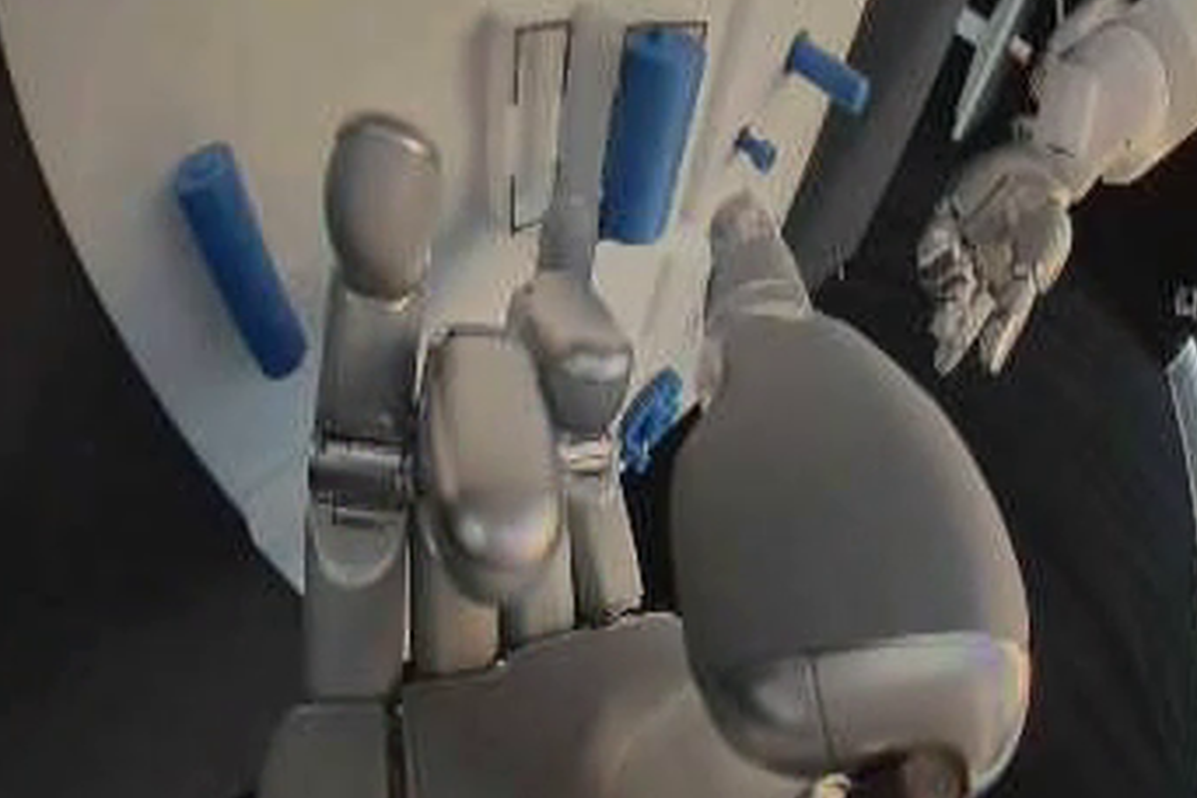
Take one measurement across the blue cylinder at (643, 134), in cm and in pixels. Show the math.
Actual size ≈ 2.4 cm
Edges: (612, 128), (684, 142)
Size in pixels = √((684 - 612)² + (142 - 128)²) = 73 px
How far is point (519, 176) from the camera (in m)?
0.143
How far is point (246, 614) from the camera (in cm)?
15.0
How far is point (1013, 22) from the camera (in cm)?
102.1
